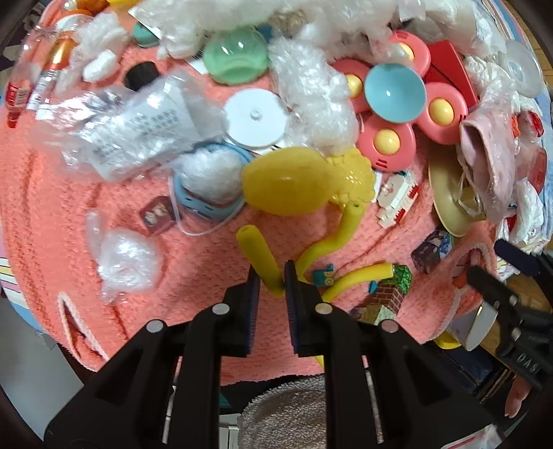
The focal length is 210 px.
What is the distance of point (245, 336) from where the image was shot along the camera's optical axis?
0.063 metres

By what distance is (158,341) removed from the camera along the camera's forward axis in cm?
5.1

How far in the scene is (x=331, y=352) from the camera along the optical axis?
0.051 metres

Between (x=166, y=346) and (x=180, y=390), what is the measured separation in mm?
20

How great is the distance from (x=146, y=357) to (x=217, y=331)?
2.6cm

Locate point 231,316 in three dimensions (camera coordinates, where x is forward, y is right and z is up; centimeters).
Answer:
(6.9, -1.5, -3.5)

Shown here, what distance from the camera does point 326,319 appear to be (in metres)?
0.064

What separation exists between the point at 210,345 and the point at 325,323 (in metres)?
0.038

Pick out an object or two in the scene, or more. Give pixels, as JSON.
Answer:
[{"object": "green dome", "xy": [234, 55]}, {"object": "pink spinner toy", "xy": [398, 159]}, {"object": "crumpled clear film ball", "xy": [126, 261]}, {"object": "coral knitted cloth", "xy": [52, 179]}, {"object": "clear printed wrapper", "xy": [138, 134]}]

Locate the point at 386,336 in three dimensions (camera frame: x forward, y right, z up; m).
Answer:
(0.052, 0.035, -0.037)

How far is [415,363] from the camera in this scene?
1.68 inches

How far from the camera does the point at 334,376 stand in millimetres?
42

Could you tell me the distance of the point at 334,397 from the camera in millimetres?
36

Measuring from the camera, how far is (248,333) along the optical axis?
0.210ft
